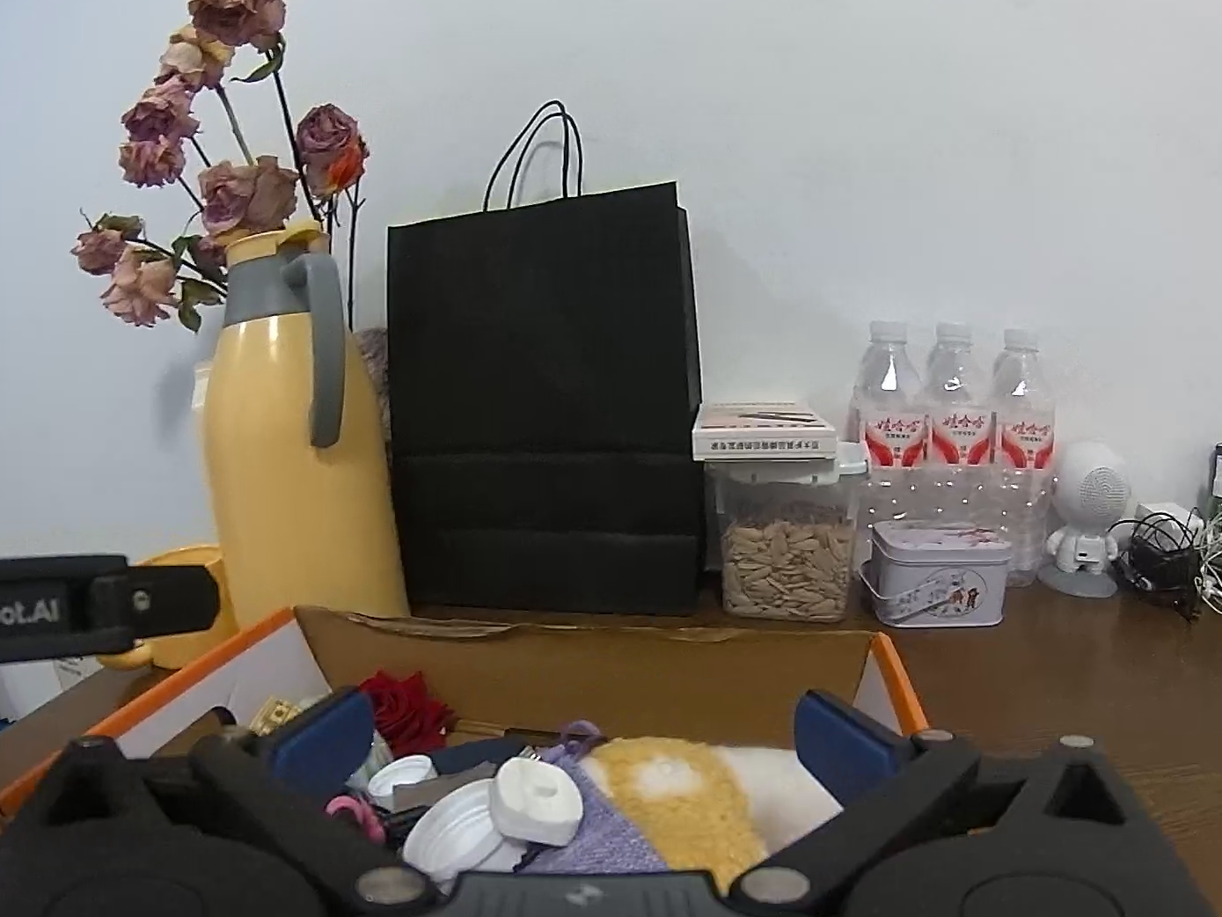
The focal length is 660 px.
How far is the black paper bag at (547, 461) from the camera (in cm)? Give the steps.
Physical span ~ 32.5 cm
Opposite edges: (537, 204), (554, 609)
Span in the image = sqrt((554 - 537)**2 + (609 - 204)**2) = 405 px
Depth = focal length * physical span / span in the image = 660 * 32.5 / 405 = 53.0 cm
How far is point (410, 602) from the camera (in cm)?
56.5
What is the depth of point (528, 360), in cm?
49.5
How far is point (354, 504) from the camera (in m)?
0.434
